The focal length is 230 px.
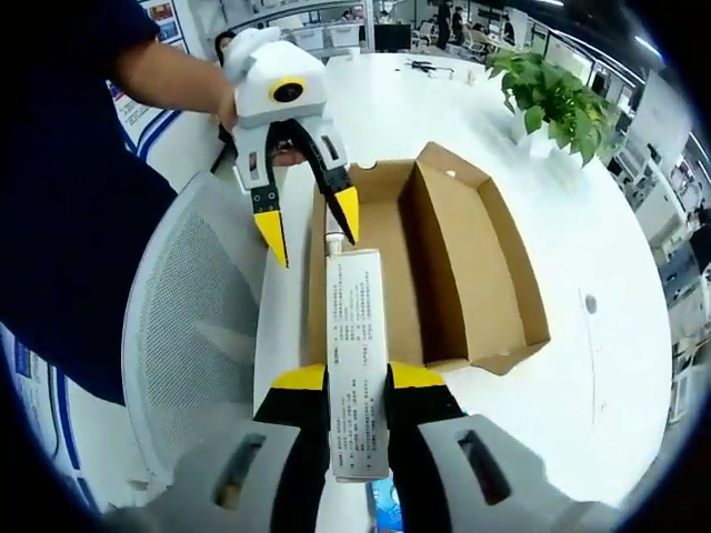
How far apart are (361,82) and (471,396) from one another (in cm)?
103.7

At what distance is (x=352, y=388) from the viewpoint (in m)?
0.10

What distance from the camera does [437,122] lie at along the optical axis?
54.4 cm

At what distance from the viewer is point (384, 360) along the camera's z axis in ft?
0.33

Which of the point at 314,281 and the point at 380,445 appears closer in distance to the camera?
the point at 380,445

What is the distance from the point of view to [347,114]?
58.6cm

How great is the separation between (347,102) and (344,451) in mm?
821

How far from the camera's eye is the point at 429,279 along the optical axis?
309mm

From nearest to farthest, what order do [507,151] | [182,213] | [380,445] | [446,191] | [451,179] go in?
[380,445]
[182,213]
[446,191]
[451,179]
[507,151]

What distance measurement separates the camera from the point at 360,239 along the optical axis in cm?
36.7

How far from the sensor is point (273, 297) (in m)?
0.34

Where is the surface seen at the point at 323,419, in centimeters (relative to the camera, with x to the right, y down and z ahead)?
(-1.2, 5.6, 7.0)

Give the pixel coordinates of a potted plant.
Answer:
[556, 100]

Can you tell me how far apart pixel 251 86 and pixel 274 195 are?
3.62 inches

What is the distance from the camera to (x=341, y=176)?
0.637 ft

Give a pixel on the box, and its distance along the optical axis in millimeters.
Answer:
[467,267], 256 millimeters

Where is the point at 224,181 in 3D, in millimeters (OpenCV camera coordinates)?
(-1092, -674, 1646)

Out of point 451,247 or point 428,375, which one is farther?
point 451,247

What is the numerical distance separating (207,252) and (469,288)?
0.35m
